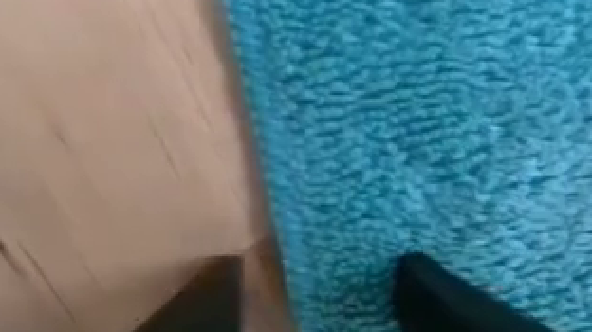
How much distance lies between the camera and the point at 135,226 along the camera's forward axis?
92mm

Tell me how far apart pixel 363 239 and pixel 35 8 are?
6.0cm

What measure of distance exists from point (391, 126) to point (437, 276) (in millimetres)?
24

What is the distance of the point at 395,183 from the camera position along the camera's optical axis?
97mm

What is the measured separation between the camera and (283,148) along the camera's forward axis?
9.4cm

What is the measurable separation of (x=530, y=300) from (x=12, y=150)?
0.087 m

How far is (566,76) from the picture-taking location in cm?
9.7

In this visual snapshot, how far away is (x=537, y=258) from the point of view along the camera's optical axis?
0.103m

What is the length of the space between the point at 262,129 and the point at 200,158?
1.0cm

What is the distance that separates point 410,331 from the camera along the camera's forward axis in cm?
9.7

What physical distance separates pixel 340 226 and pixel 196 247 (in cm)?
2.3

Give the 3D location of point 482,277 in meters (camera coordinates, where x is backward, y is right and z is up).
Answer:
(-0.103, 0.031, -0.019)

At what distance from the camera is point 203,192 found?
0.305 feet

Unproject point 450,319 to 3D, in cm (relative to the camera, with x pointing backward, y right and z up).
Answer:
(-8.2, 2.1, -2.1)

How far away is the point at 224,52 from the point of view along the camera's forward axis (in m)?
0.089

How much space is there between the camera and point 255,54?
9.0 cm

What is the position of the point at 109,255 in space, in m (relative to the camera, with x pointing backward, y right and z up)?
(-0.092, -0.029, -0.014)
